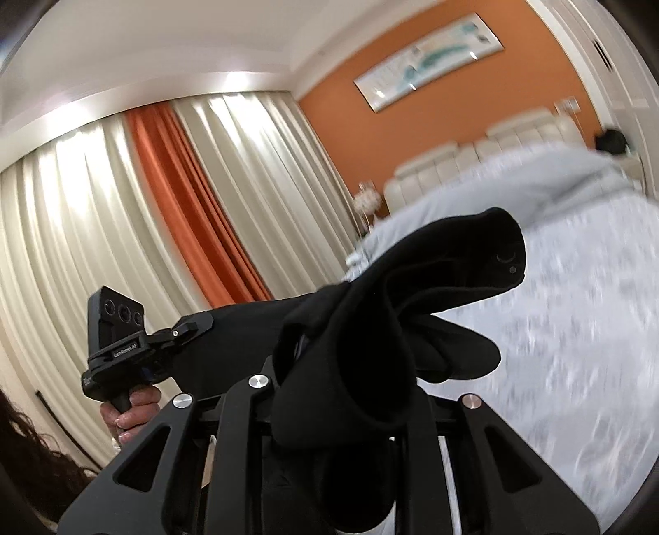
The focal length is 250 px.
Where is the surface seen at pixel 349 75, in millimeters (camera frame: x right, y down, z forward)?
(209, -1855, 1917)

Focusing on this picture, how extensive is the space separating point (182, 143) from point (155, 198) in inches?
18.51

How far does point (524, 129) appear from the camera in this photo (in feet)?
3.87

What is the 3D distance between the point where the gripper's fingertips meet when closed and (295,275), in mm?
1862

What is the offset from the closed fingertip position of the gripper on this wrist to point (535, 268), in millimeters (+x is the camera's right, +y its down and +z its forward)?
(655, -35, 473)

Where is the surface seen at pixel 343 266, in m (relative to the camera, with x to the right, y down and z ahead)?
(0.147, -0.015, 2.327)

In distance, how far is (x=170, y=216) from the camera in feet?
4.36

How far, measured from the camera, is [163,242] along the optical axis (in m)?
1.28

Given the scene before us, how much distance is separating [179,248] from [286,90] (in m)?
2.08

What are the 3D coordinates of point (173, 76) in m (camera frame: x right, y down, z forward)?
(-1.086, -1.348, 1.140)

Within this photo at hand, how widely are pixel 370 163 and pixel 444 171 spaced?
0.80 metres

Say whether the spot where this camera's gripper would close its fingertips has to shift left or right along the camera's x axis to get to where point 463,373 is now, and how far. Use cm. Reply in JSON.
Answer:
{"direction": "right", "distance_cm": 6.6}

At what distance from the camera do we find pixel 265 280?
178.9 centimetres

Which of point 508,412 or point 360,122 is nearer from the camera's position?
point 508,412

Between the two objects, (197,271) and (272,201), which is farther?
(272,201)

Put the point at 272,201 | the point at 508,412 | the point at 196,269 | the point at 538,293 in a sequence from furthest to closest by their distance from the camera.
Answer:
the point at 272,201 > the point at 196,269 > the point at 538,293 > the point at 508,412

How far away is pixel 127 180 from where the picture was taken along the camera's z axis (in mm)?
1157

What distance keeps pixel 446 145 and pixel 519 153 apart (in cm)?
67.9

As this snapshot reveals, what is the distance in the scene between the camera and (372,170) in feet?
7.57

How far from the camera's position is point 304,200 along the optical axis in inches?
85.60

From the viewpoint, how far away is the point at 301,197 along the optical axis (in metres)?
2.15

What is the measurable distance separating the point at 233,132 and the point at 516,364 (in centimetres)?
222.5

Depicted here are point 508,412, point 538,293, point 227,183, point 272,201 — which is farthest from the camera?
point 272,201

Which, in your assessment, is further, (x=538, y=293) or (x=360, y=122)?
(x=360, y=122)

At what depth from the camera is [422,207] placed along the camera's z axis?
43.68 inches

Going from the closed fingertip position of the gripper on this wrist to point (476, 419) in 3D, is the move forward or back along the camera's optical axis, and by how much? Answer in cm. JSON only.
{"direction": "back", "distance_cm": 7.1}

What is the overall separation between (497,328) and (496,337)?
3.4cm
